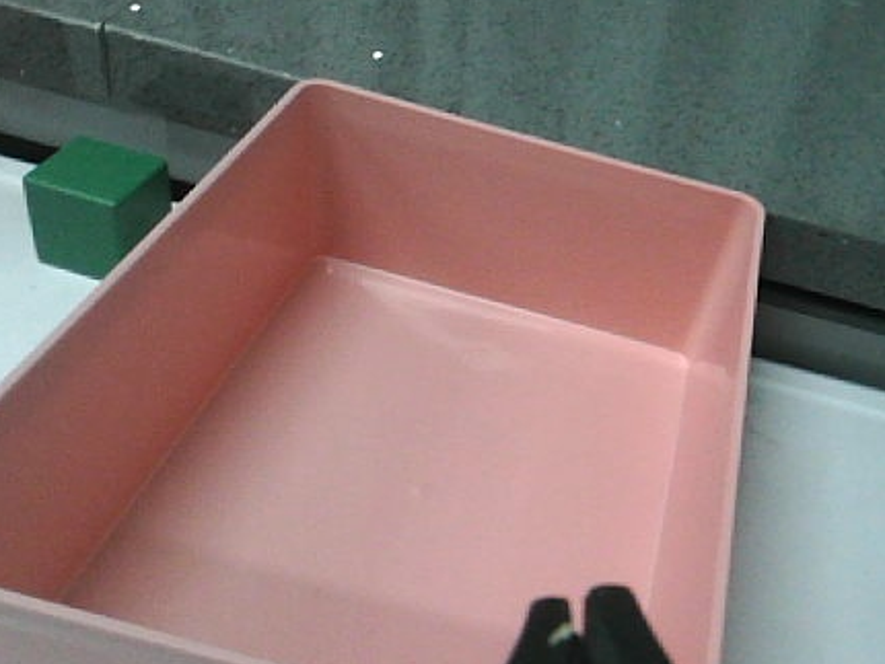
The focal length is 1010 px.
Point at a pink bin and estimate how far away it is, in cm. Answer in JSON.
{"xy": [735, 379], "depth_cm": 40.5}
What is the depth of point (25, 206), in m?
0.502
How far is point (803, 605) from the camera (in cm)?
45.2
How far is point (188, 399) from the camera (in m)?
0.444
